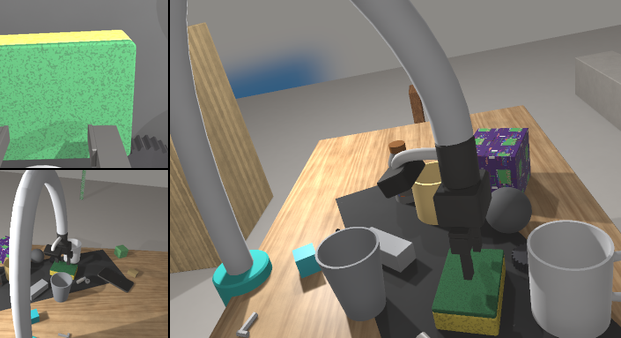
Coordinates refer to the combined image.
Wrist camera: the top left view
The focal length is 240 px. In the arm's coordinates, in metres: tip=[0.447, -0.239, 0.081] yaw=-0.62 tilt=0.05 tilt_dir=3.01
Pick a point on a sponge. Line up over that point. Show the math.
Sponge: pixel (34, 89)
Going straight down, the gripper lands at: (51, 116)
Offset right in the image ≈ -0.009 m
Offset up in the image ≈ 0.017 m
Image right, in the arm's axes = (cos(yaw), sin(yaw)) = (cos(-0.62), sin(-0.62)) = (0.814, -0.581)
Image up, in the arm's axes = (-sin(yaw), cos(yaw)) = (0.581, 0.814)
Move = offset right · image right + offset up · image up = -0.009 · (0.814, -0.581) + 0.017 · (0.581, 0.814) = (0.003, 0.019) m
New position = tip + move = (0.447, -0.239) + (0.003, 0.019) = (0.450, -0.220) m
Distance to move = √(0.003² + 0.019²) = 0.019 m
Lined up before moving (within 0.02 m)? 0.019 < 0.02, so yes
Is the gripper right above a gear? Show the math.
Gear: pixel (149, 153)
Going straight down, the gripper lands at: (51, 116)
Offset right in the image ≈ 0.066 m
Offset up in the image ≈ -0.041 m
Image right, in the arm's axes = (cos(yaw), sin(yaw)) = (cos(-0.62), sin(-0.62)) = (0.814, -0.581)
Image up, in the arm's axes = (-sin(yaw), cos(yaw)) = (0.581, 0.814)
Move = offset right · image right + offset up · image up = 0.066 · (0.814, -0.581) + (-0.041) · (0.581, 0.814) = (0.030, -0.072) m
New position = tip + move = (0.447, -0.239) + (0.030, -0.072) = (0.477, -0.311) m
Distance to move = √(0.030² + (-0.072)²) = 0.078 m
Lined up (within 0.02 m)? 0.078 ≥ 0.02, so no
